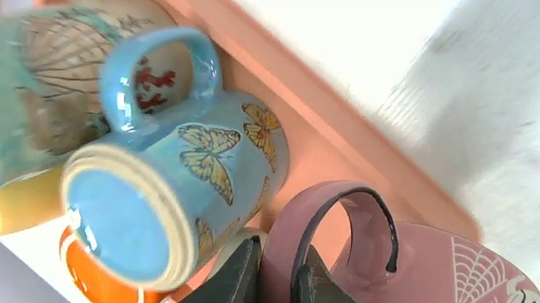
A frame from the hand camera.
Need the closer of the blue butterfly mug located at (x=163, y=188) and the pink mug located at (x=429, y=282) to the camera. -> pink mug
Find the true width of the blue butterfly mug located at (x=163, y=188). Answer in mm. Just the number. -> 119
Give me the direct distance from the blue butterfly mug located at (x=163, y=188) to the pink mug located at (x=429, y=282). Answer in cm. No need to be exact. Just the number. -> 12
